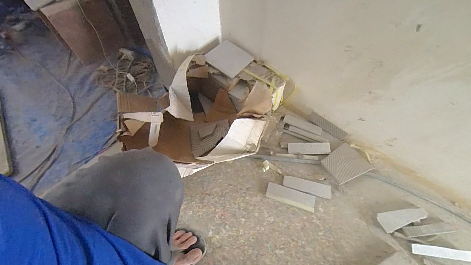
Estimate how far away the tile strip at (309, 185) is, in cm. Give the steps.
Opposite edges: (283, 180), (331, 193)
Actual size ≈ 16.1 cm
Size in pixels = sqrt((331 - 283)^2 + (193 - 180)^2) = 50 px
Focal length ≈ 200 px
Depth = focal length * actual size / size in pixels = 200 * 16.1 / 50 = 64.4 cm
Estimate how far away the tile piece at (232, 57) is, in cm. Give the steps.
Opposite edges: (204, 55), (254, 59)
Actual size ≈ 19.5 cm
Size in pixels = sqrt((254 - 204)^2 + (59 - 55)^2) = 50 px
Depth = focal length * actual size / size in pixels = 200 * 19.5 / 50 = 78.0 cm
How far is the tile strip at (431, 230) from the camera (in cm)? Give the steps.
Opposite edges: (402, 232), (453, 226)
Actual size ≈ 14.2 cm
Size in pixels = sqrt((453 - 402)^2 + (232 - 226)^2) = 51 px
Depth = focal length * actual size / size in pixels = 200 * 14.2 / 51 = 55.7 cm
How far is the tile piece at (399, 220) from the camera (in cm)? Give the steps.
Opposite edges: (379, 223), (428, 214)
Actual size ≈ 14.5 cm
Size in pixels = sqrt((428 - 379)^2 + (223 - 214)^2) = 50 px
Depth = focal length * actual size / size in pixels = 200 * 14.5 / 50 = 58.0 cm
